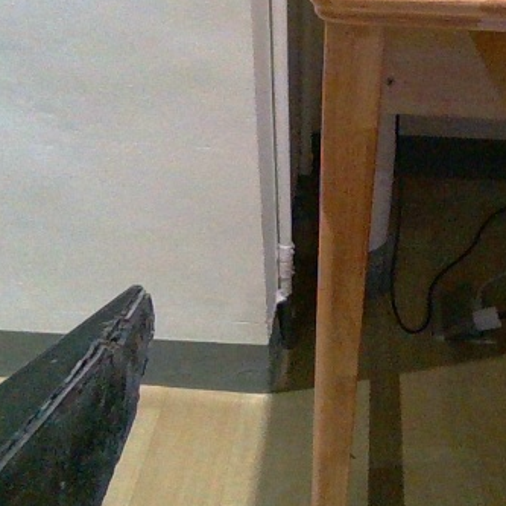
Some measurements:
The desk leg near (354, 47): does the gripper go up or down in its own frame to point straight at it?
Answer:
down
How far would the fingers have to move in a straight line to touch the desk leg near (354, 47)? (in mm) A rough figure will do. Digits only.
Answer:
285
